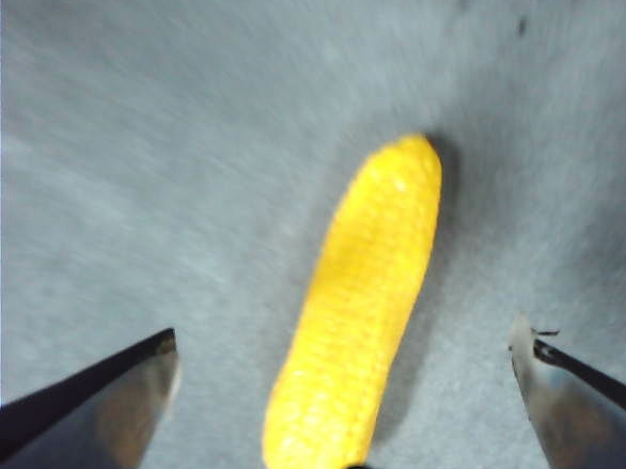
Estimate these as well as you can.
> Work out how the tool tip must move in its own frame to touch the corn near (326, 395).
0.8 cm left; 3.2 cm down; 1.8 cm forward
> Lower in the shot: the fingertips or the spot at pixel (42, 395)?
the spot at pixel (42, 395)
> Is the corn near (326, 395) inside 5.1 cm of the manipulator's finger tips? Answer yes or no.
yes
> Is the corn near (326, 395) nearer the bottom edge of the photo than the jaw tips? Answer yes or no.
yes
